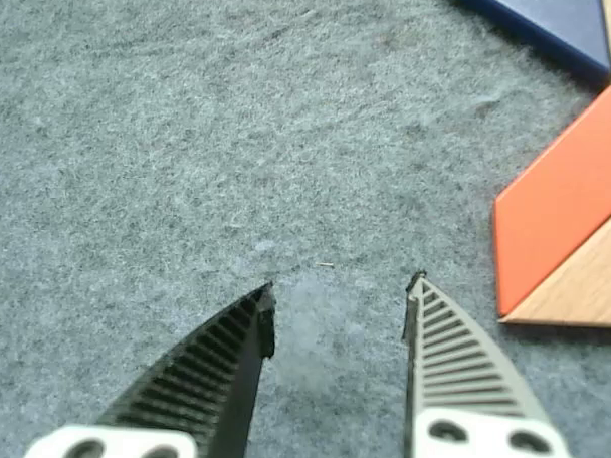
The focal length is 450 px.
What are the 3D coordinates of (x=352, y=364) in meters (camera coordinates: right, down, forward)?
(0.015, 0.043, 0.144)

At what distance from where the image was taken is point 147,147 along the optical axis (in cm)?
18.1

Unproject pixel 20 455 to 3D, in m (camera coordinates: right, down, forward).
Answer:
(-0.106, 0.084, 0.166)

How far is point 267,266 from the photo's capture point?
158 millimetres

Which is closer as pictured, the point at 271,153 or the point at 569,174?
the point at 569,174

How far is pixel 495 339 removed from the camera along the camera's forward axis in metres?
0.136

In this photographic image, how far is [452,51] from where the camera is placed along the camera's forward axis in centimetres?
15.8

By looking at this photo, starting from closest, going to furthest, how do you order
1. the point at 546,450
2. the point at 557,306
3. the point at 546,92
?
the point at 546,450
the point at 557,306
the point at 546,92

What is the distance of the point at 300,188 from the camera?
0.161 meters

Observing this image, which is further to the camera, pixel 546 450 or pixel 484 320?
pixel 484 320

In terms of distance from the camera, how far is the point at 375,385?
0.141 m

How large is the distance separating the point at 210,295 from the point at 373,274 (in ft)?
0.190

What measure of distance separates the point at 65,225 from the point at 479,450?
171 millimetres

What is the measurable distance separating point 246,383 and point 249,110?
106 millimetres

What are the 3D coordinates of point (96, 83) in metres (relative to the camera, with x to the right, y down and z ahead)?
(-0.090, -0.062, 0.195)

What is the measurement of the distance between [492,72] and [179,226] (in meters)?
0.122

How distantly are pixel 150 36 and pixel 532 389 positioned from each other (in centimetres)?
19.2

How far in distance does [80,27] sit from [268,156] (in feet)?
0.377

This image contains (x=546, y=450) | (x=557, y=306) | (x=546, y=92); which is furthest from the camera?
(x=546, y=92)

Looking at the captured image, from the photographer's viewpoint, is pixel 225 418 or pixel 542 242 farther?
pixel 542 242

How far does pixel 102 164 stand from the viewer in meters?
0.185

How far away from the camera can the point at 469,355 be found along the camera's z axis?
0.323 feet

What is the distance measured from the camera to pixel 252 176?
167 mm
